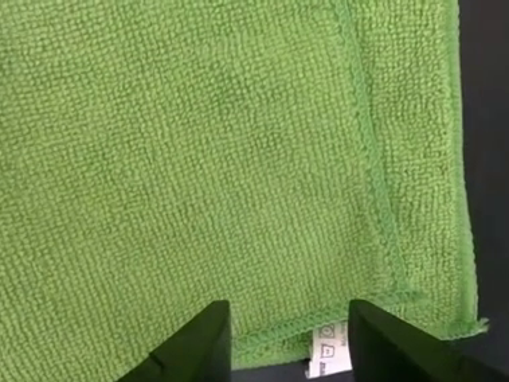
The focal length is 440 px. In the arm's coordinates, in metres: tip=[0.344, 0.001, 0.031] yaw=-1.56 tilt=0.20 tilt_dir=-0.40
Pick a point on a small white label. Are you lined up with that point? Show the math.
Small white label: at (325, 353)
Going straight down, the gripper lands at: (269, 280)
Gap right in the image ≈ 0.019 m
Gap up in the image ≈ -0.024 m
Image right, in the arm's axes = (cos(yaw), sin(yaw)) = (cos(-1.56), sin(-1.56)) = (0.011, -1.000)
Image up, in the arm's axes = (-sin(yaw), cos(yaw)) = (1.000, 0.011)
Move = gap right · image right + gap up · image up = 0.019 · (0.011, -1.000) + (-0.024) · (1.000, 0.011) = (-0.024, -0.019) m
Goal = tip + move = (0.344, 0.001) + (-0.024, -0.019) = (0.320, -0.018) m
Distance to move = √((-0.024)² + (-0.019)²) = 0.031 m
Lined up (within 0.02 m)? 0.031 ≥ 0.02, so no
